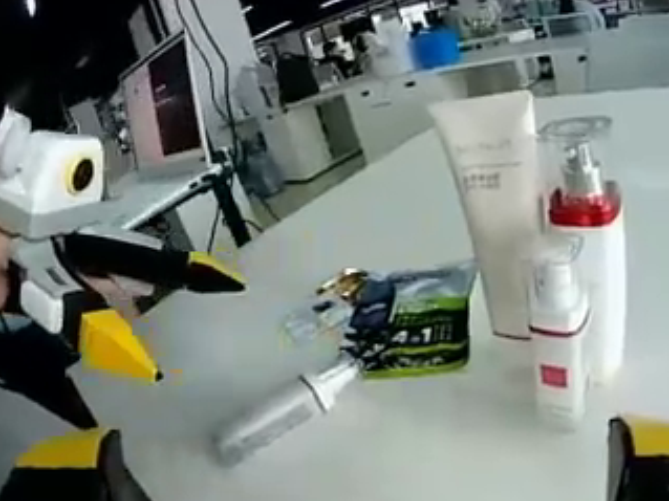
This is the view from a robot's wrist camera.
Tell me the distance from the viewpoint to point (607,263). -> approximately 19.7 centimeters
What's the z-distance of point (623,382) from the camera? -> approximately 22.9 centimeters
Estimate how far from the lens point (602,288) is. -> approximately 20.4 centimeters
